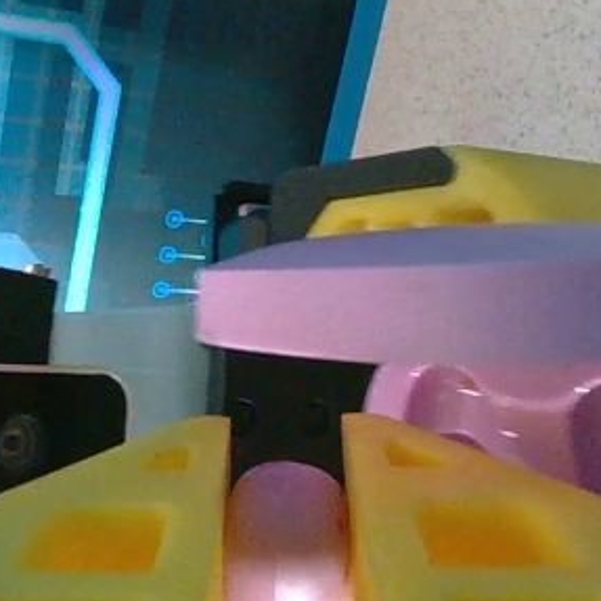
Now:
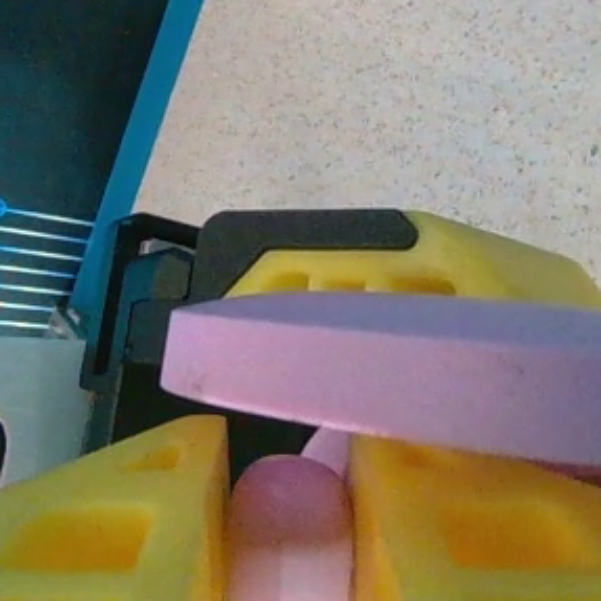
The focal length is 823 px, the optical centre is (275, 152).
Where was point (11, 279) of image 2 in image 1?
hidden
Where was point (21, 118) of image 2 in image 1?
[231, 119]
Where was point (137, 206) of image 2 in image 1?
hidden
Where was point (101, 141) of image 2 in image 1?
[307, 133]
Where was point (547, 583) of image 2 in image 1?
on the gripper
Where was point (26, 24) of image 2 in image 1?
[226, 30]
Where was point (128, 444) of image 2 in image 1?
on the gripper
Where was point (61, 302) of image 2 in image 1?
hidden
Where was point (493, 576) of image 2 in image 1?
on the gripper
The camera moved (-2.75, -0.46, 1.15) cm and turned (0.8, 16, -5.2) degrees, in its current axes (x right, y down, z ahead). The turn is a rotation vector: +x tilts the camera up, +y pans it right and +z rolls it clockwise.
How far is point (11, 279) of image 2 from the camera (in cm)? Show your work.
Match in image 1: hidden, so can't triangulate
Estimated depth ~ 76.1 cm
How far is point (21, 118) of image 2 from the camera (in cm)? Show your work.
Match in image 1: (231, 119)
Lens distortion: small
Corrected for the turn = (231, 119) rotated by (-0.8, -16, 5.2) degrees = (-6, 114)
Parallax in x = -6 - 21 = -27 px
Pixels from centre = -6 - 275 = -281 px
Depth = (focal length * move right - pixels from centre * move ahead) / parallax = (823 * (-2.75) - (-281) * 1.15) / (-27) = (-2263.25 - (-323.15)) / (-27) = -1940.1 / (-27) = 71.9 cm
